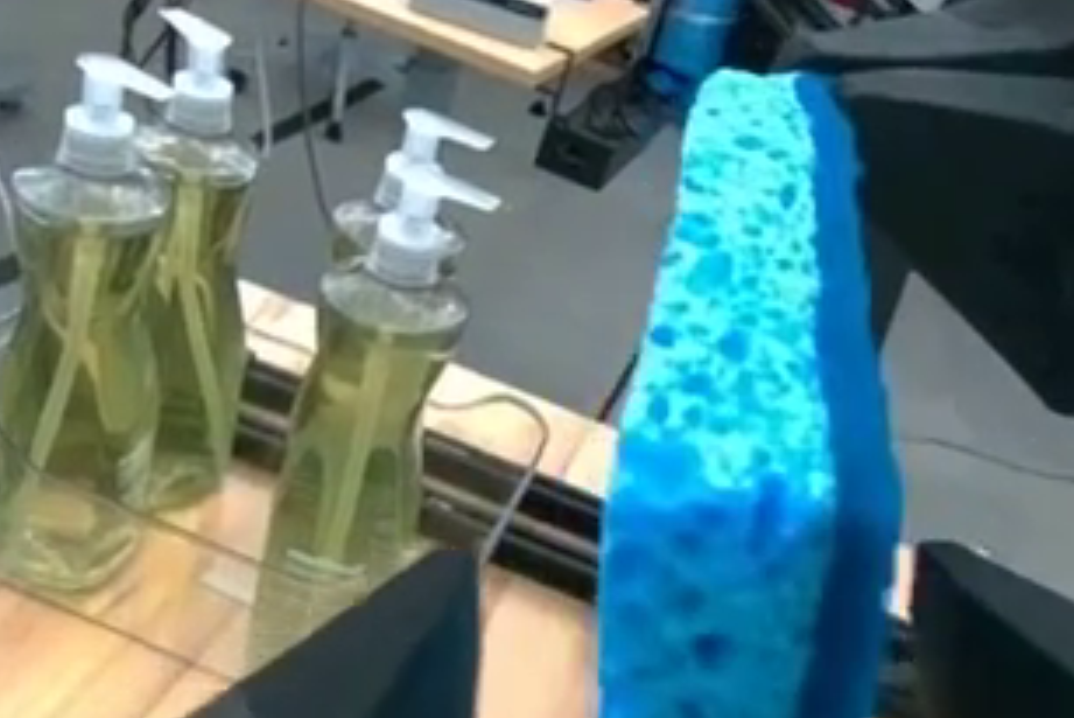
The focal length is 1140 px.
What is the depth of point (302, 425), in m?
0.500
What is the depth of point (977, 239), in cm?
16.4
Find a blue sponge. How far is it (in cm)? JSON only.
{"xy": [757, 481], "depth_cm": 6.8}
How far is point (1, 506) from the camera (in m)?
0.522
